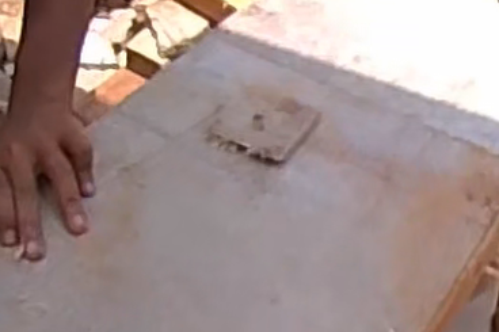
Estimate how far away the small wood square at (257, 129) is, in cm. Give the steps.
Edges: (219, 108), (304, 143)
True size ≈ 7.9 cm
Apparent size = √((304 − 219)² + (143 − 108)²) = 92 px
Focal length ≈ 950 px
Depth = focal length × true size ÷ apparent size = 950 × 7.9 ÷ 92 = 81.6 cm
